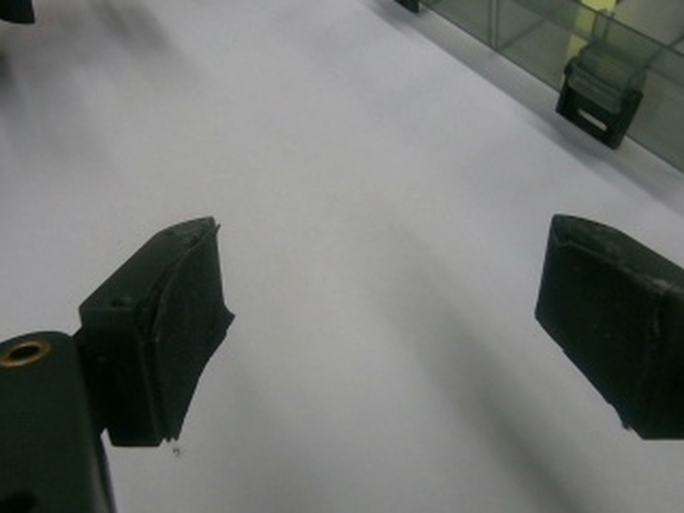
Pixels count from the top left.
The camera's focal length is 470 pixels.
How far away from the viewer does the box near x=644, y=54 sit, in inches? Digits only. 5.4
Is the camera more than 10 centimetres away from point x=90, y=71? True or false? True.
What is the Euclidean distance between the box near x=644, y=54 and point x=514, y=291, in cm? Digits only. 8.2
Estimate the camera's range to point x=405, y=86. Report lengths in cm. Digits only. 20.8
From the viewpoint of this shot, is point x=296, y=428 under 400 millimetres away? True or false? True.
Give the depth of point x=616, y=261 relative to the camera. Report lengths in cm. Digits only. 7.8
